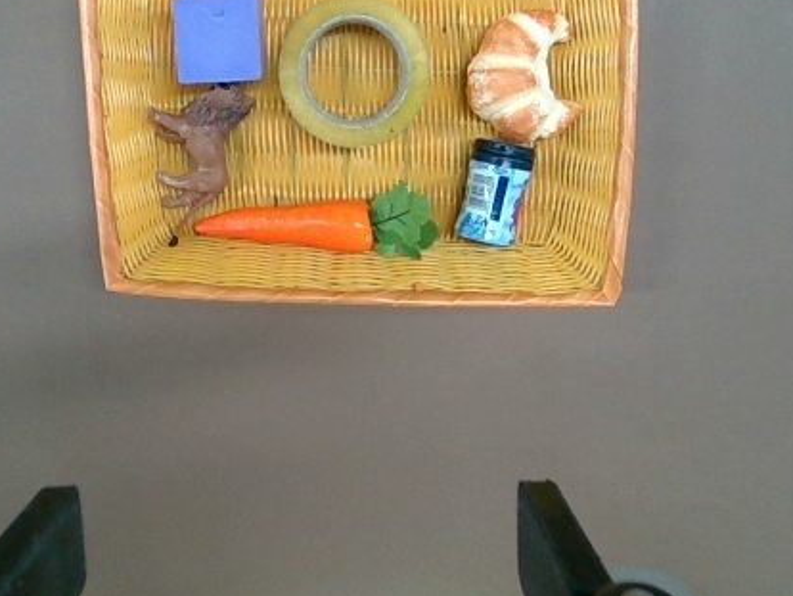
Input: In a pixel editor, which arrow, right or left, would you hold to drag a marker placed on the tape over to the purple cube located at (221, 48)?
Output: left
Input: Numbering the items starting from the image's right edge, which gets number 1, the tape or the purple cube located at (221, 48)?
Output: the tape
